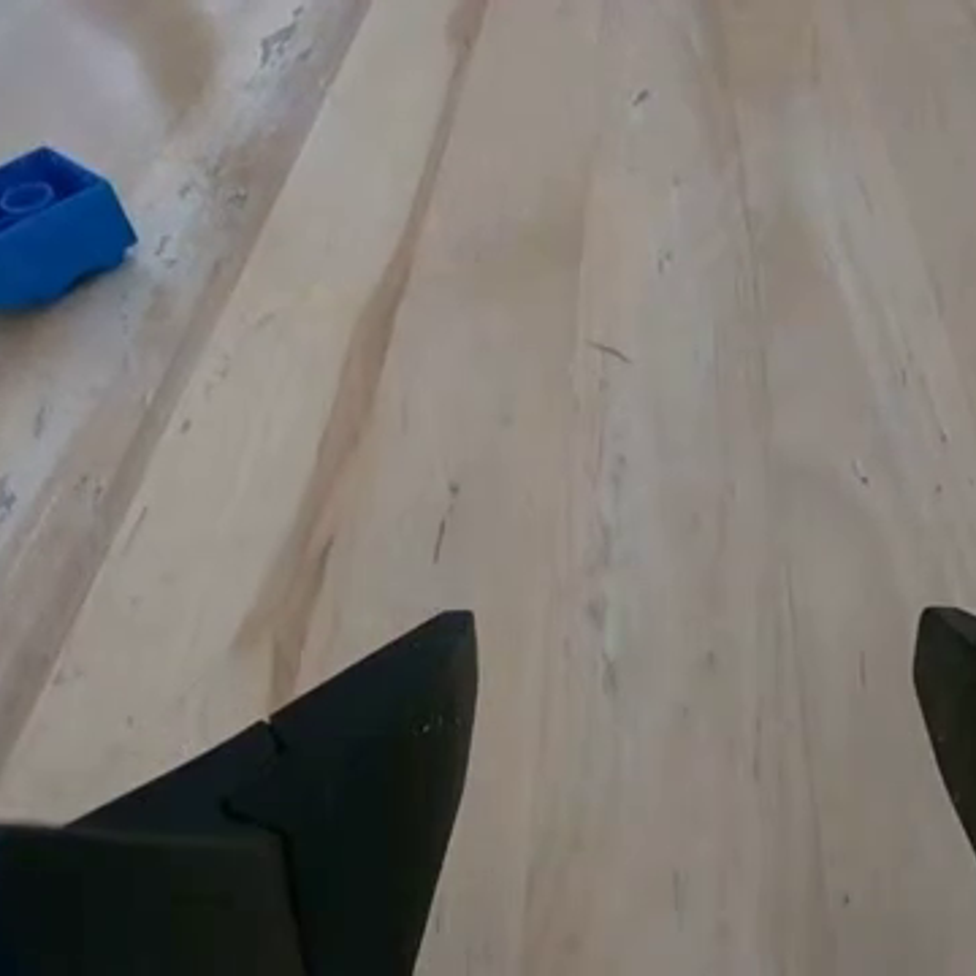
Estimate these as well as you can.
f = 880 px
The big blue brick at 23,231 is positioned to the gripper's left.
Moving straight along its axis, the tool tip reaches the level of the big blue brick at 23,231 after 5.3 inches.
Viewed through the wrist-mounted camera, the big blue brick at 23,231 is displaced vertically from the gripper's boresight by 1.6 inches up.
